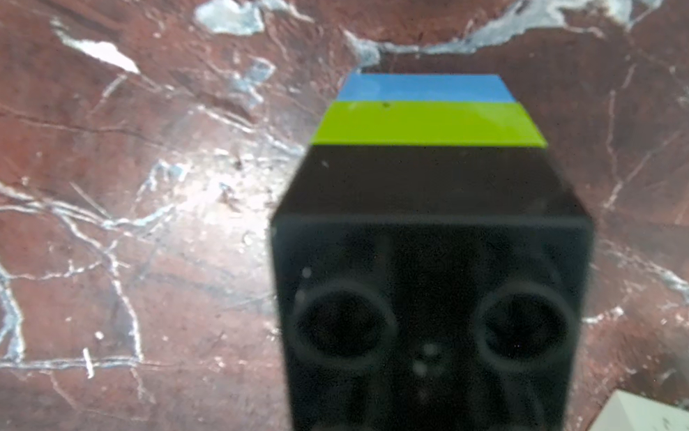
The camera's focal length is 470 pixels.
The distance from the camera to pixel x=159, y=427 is 15.0 centimeters.
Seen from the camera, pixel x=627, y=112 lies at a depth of 9.0 centimeters.
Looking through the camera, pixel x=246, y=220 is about 11.5 centimeters away.
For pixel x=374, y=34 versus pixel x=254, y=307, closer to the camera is pixel x=374, y=34.
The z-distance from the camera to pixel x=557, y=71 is 8.9 centimeters.
